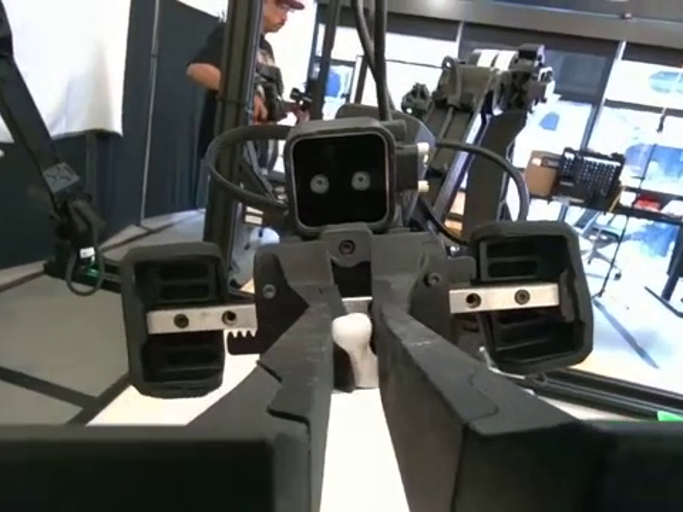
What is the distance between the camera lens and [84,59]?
8.157 feet

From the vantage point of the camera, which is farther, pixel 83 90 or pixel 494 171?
pixel 83 90

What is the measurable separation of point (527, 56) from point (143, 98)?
3.167 m

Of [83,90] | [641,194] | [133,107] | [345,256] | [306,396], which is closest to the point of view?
[306,396]

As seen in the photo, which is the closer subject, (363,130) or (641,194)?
(363,130)

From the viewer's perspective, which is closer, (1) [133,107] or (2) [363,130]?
(2) [363,130]

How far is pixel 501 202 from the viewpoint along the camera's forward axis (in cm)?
50.4

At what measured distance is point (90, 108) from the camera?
2594 millimetres

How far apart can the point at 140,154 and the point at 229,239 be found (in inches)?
115.13

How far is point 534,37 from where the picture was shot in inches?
163.92

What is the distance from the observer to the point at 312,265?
0.173 metres

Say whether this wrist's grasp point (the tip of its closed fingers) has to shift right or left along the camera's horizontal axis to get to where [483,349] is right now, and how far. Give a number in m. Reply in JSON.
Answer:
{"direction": "right", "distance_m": 0.057}

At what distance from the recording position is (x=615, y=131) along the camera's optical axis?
4081 millimetres

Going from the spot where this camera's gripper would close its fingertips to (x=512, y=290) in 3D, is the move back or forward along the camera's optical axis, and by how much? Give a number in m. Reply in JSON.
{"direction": "forward", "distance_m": 0.079}

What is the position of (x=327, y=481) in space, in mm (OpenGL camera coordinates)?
(-12, -198, -408)

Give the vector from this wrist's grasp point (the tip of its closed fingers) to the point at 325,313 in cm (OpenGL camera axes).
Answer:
(-0.9, 0.5, 0.9)

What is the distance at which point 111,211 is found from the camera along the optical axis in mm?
3022

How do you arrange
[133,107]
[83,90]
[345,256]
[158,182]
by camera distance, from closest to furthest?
1. [345,256]
2. [83,90]
3. [133,107]
4. [158,182]

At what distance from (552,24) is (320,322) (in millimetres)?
4889

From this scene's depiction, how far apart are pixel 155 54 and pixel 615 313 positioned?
12.742ft

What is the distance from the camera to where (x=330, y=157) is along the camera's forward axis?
7.85 inches

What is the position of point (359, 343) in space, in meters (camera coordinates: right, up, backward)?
(0.004, -0.021, -0.110)

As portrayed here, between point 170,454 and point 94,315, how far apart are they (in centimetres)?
256.2

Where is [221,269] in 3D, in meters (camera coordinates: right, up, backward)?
(-0.051, -0.006, -0.193)

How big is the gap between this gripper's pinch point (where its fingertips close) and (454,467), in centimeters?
4.7

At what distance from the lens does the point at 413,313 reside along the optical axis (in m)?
0.173

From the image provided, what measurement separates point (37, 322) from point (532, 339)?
2.426m
